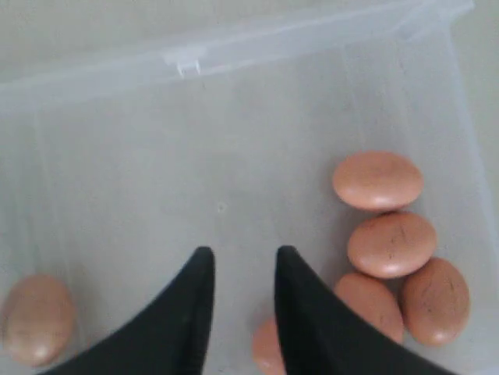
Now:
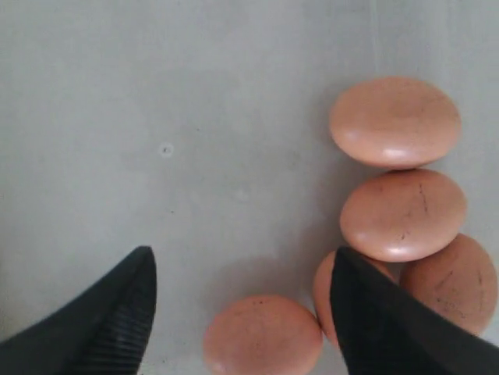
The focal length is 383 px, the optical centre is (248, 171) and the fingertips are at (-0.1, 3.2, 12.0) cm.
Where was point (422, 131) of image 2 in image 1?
[396, 184]
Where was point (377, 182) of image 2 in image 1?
[370, 221]
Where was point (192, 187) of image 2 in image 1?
[239, 234]
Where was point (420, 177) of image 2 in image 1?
[399, 216]
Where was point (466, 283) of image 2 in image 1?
[442, 289]
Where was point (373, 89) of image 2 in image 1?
[360, 159]
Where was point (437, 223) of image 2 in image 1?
[414, 245]
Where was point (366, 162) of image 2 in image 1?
[361, 208]
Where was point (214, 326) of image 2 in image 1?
[259, 336]
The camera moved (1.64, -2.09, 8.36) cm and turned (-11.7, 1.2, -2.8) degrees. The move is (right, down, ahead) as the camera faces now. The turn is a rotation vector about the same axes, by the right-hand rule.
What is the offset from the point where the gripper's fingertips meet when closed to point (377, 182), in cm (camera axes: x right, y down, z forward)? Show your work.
Same point in image 1: (370, 221)
Lens distortion: small
With the camera's turn undone = (370, 221) rotated by (11.7, -1.2, 2.8) degrees = (360, 148)
Parallax in y = 148 - 182 = -34 px
Pixels from centre = 148 - 171 = -23 px
Depth = (focal length * move down - pixels from centre * move ahead) / parallax = (383 * (-2.09) - (-23) * 8.36) / (-34) = (-800.47 - (-192.28)) / (-34) = -608.19 / (-34) = 17.9 cm
Right of the camera = (x - centre x) * depth / focal length = (377 - 248) * 17.9 / 383 = 6.0 cm
Down from the camera = (y - centre y) * depth / focal length = (182 - 171) * 17.9 / 383 = 0.5 cm
Offset = (right, down, depth) - fingertips = (6.0, 0.5, 17.9) - (-0.1, 3.2, 12.0) = (6.1, -2.7, 5.9) cm
Is that point where the fingertips would close? no
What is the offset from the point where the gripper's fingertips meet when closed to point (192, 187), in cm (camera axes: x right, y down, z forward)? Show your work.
Same point in image 1: (239, 234)
Lens distortion: small
With the camera's turn undone = (239, 234) rotated by (11.7, -1.2, 2.8) degrees = (230, 155)
Parallax in x = 230 - 192 = 38 px
Pixels from centre = 230 - 248 = -18 px
Depth = (focal length * move right - pixels from centre * move ahead) / parallax = (383 * 1.64 - (-18) * 8.36) / 38 = (628.12 - (-150.48)) / 38 = 778.6 / 38 = 20.5 cm
Right of the camera = (x - centre x) * depth / focal length = (192 - 248) * 20.5 / 383 = -3.0 cm
Down from the camera = (y - centre y) * depth / focal length = (187 - 171) * 20.5 / 383 = 0.9 cm
Offset = (right, down, depth) - fingertips = (-3.0, 0.9, 20.5) - (-0.1, 3.2, 12.0) = (-2.9, -2.3, 8.5) cm
Is that point where the fingertips would close? no
